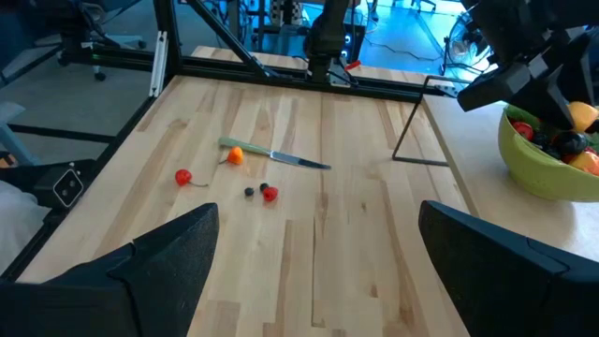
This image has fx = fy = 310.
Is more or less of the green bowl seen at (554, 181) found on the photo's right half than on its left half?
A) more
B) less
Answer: A
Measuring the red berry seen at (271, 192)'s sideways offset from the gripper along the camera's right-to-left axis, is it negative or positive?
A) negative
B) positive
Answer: B
